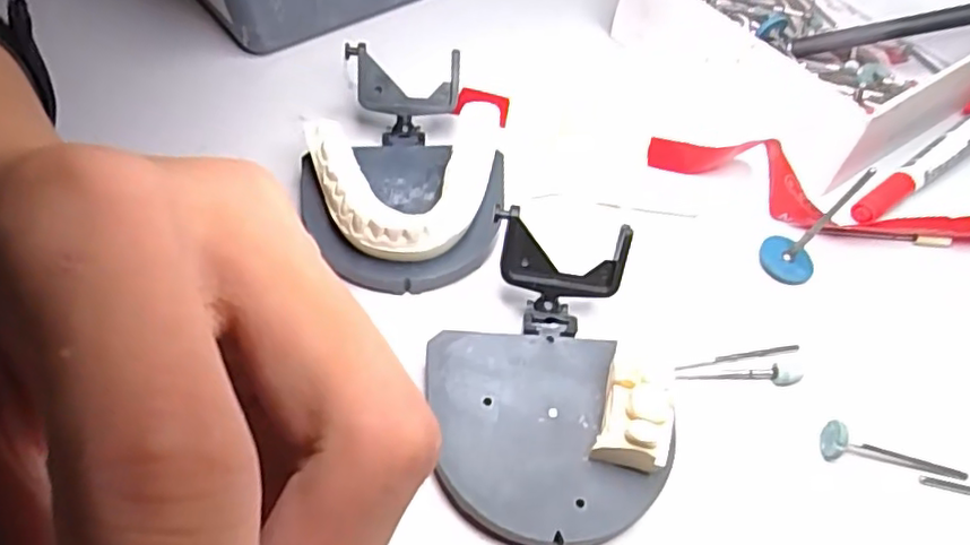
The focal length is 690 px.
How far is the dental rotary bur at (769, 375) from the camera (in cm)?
21.4
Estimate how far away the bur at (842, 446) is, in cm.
20.0
